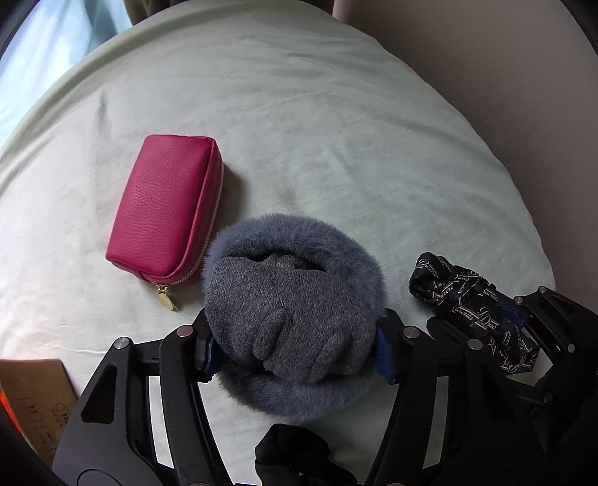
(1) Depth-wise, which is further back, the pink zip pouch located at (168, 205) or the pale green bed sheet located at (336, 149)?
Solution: pale green bed sheet
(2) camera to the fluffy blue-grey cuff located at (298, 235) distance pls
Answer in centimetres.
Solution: 8.8
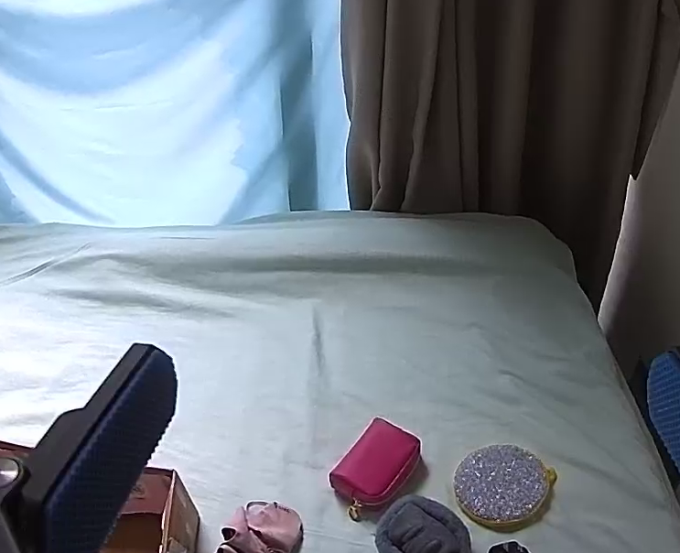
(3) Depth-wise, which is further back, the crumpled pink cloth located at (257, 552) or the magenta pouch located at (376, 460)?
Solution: magenta pouch
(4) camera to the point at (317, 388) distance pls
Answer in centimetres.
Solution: 67.5
